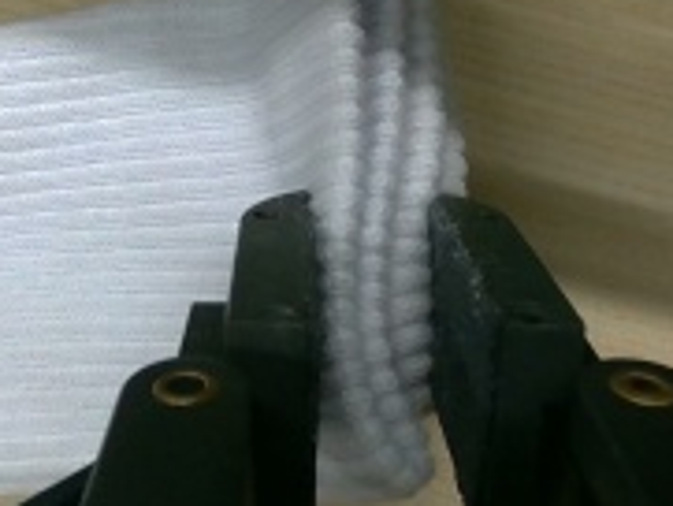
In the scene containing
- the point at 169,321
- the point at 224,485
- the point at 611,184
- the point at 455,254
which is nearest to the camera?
the point at 224,485

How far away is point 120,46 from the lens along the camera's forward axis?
4.79 inches

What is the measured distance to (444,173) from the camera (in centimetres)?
10.5

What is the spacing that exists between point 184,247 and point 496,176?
0.189 feet

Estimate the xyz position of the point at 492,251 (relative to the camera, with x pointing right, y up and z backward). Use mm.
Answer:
(17, 0, -88)

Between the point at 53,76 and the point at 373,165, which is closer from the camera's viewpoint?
the point at 373,165

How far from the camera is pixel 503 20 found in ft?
0.471

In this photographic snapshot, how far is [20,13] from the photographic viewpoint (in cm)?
14.5

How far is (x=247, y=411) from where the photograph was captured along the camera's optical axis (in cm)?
6.8

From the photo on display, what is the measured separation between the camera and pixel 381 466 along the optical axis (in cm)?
9.8

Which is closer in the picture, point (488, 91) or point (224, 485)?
point (224, 485)

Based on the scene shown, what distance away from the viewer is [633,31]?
0.143m

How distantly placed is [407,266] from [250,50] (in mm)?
42

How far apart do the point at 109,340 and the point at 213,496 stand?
64 mm

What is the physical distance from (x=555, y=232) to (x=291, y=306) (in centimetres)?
7.7

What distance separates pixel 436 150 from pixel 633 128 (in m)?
0.055

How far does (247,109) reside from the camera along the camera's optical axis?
114 mm

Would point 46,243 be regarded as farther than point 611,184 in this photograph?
No

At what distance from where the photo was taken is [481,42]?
14.3 centimetres

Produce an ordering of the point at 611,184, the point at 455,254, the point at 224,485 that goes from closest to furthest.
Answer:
1. the point at 224,485
2. the point at 455,254
3. the point at 611,184

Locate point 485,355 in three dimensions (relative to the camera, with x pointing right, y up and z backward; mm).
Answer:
(14, -9, -77)

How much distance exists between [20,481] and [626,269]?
0.340 ft

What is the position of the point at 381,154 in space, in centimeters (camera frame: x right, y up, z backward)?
(0.5, 1.2, -10.0)
